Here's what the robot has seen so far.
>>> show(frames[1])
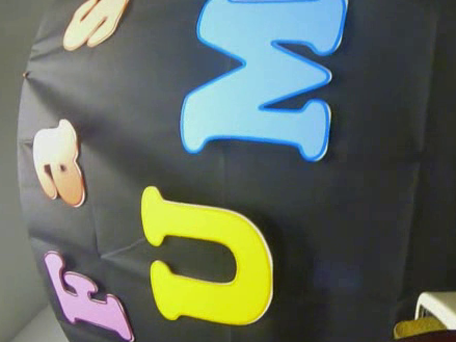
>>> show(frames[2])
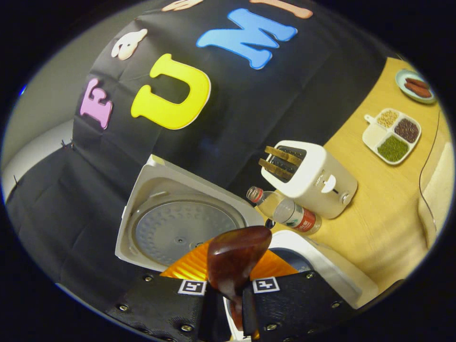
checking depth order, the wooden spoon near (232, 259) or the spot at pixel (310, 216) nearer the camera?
That's the wooden spoon near (232, 259).

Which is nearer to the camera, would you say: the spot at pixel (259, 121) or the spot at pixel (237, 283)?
the spot at pixel (237, 283)

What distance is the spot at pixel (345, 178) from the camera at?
23.3 centimeters or so.

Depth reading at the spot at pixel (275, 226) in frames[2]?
It's 46.9 centimeters away.

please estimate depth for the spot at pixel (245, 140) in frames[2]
Roughly 55.1 centimeters from the viewpoint.

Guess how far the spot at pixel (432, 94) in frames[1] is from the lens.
The spot at pixel (432, 94) in frames[1] sits about 46.4 centimeters away.

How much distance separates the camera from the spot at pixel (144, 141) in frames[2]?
The camera is 59.4 centimeters from the spot at pixel (144, 141) in frames[2].

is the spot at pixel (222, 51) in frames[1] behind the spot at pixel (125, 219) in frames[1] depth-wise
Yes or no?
No.

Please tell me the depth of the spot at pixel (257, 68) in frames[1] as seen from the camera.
Looks like 58.7 centimeters.

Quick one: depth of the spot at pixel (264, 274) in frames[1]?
About 62.2 centimeters.

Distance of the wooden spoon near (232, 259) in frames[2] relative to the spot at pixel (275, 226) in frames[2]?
46.9 centimeters or so.

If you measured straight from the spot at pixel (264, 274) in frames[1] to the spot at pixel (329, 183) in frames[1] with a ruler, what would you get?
That's roughly 23.8 centimeters.

